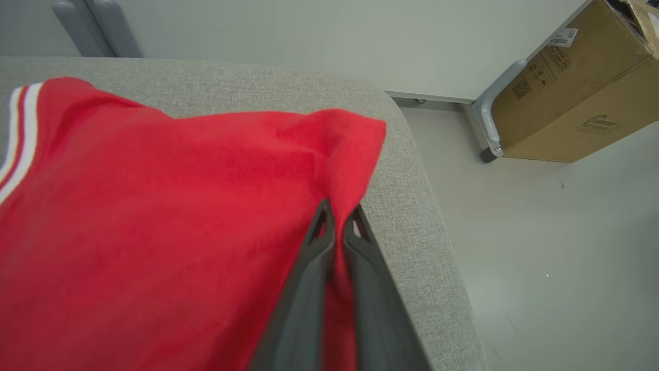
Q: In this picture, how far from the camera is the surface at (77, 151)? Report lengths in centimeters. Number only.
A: 13.3
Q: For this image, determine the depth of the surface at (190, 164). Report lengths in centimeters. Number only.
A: 14.4
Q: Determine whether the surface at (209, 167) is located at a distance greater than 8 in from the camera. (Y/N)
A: N.
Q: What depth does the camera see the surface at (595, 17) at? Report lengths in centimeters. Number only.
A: 50.0
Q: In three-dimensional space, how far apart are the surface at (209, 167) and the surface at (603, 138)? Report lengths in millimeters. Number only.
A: 1034
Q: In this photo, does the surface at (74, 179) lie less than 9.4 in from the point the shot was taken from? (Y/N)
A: Y.
